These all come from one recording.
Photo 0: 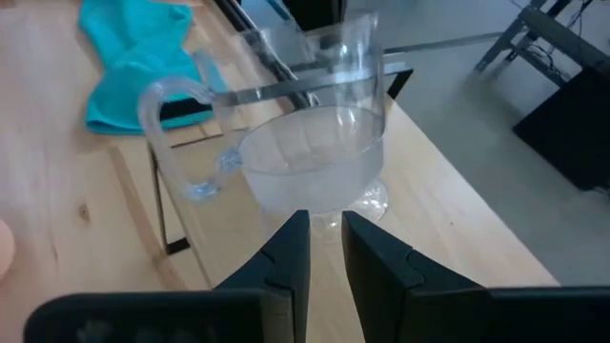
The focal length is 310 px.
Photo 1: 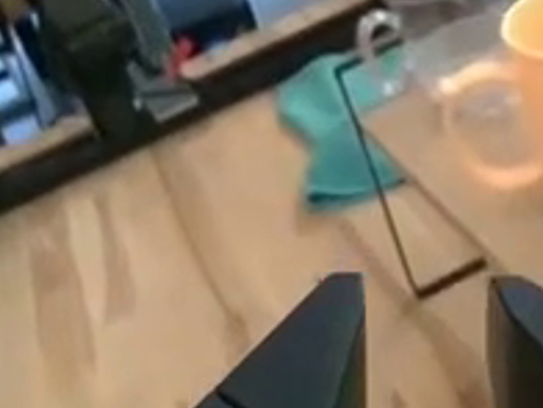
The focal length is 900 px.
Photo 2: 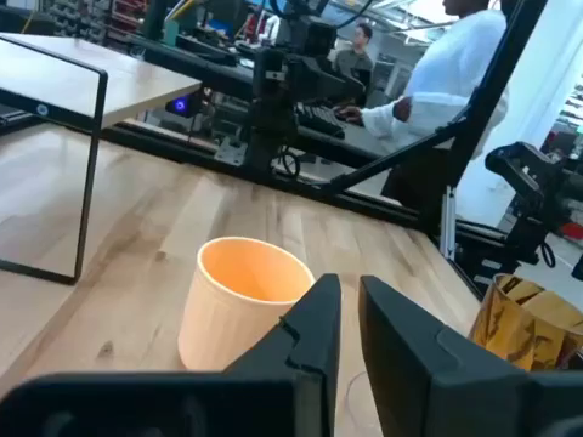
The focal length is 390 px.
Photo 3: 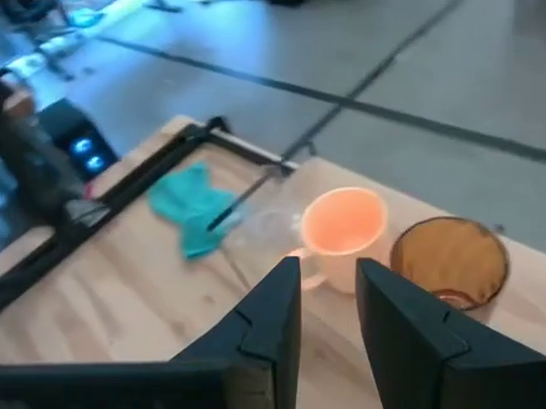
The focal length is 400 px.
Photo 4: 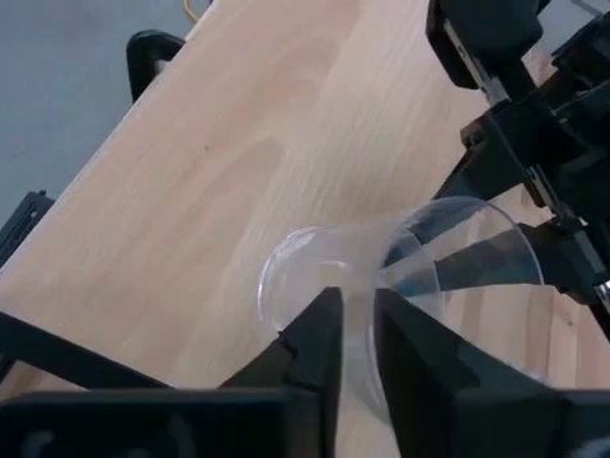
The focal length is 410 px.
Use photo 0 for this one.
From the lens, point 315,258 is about 0.17 meters away.
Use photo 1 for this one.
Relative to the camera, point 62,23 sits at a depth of 0.90 meters.
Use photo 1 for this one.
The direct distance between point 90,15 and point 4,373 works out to 0.37 meters.
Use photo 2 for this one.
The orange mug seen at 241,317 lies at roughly 0.25 meters from the camera.
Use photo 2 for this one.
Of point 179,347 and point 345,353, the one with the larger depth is point 345,353.
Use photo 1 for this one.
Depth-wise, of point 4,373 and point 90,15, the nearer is point 4,373.
